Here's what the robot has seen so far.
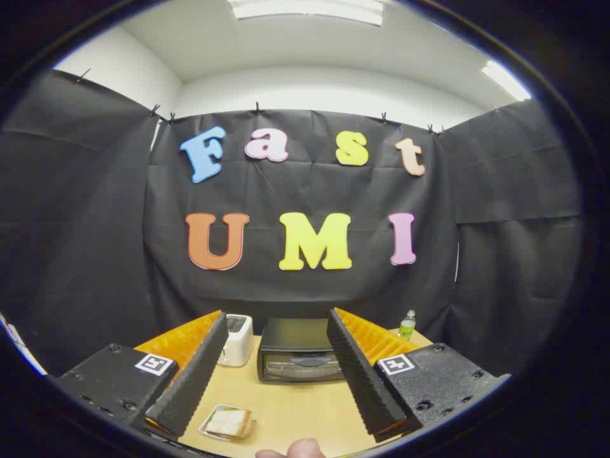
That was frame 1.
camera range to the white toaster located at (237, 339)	52.7 cm
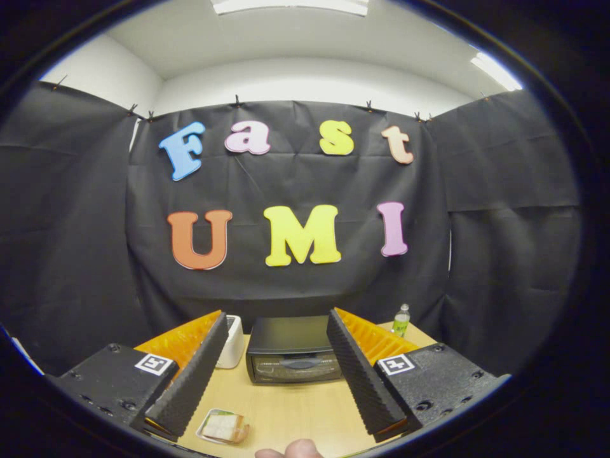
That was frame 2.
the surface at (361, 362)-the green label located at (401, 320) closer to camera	The surface at (361, 362)
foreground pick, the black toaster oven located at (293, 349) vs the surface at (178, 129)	The black toaster oven located at (293, 349)
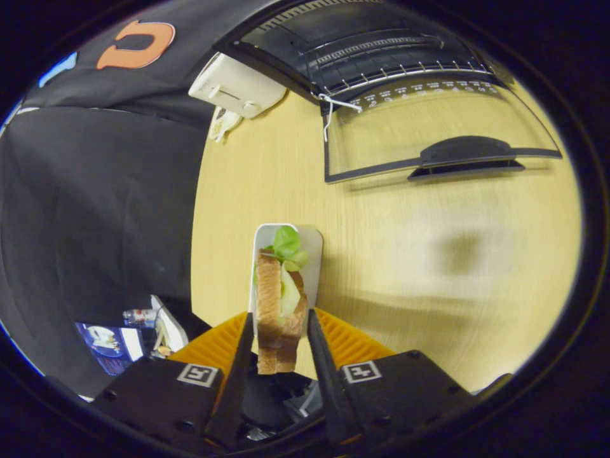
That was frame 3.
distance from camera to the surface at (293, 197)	29.2 cm
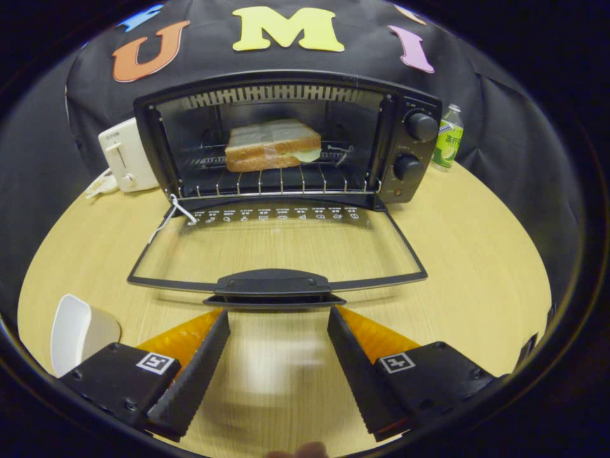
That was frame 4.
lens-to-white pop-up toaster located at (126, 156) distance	22.3 cm
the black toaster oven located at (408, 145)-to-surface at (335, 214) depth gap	7.0 cm
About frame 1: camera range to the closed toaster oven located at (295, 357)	42.9 cm
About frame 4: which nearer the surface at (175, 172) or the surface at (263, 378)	The surface at (263, 378)
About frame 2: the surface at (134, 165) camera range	72.7 cm
